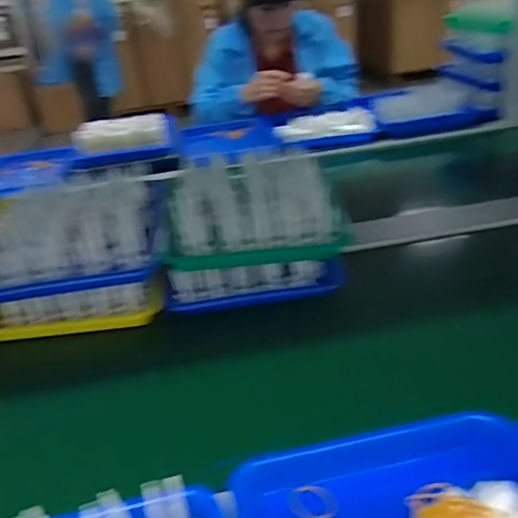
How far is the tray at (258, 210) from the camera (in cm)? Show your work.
Endpoints: (169, 236), (348, 221)
Physical span ≈ 26.4 cm
Span in pixels = √((348 − 169)² + (236 − 221)²) = 180 px
Focal length ≈ 540 px
Distance = focal length × physical span / span in pixels = 540 × 26.4 / 180 = 79.2 cm
